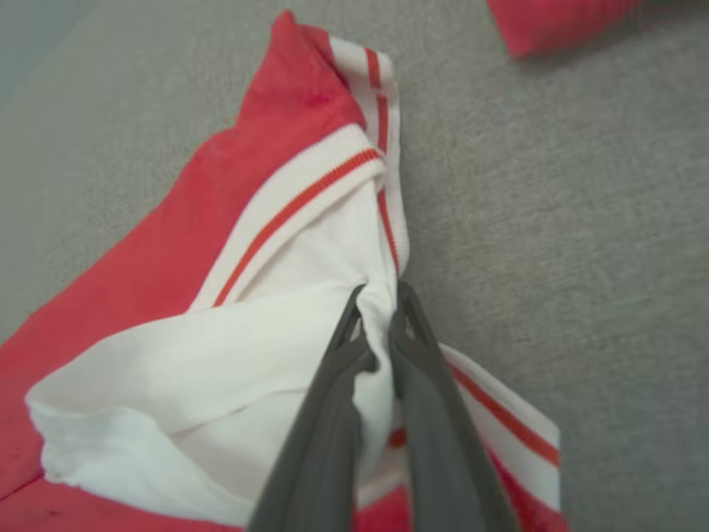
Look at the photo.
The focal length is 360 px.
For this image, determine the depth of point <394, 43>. The camera is 13.4 cm from point <394, 43>.
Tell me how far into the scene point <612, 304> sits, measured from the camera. Close to 9.4 cm.
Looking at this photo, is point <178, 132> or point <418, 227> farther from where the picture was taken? Point <178, 132>, by depth.
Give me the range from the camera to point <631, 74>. 9.8 cm, roughly.
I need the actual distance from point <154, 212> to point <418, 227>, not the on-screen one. The distance is about 13.0 cm.
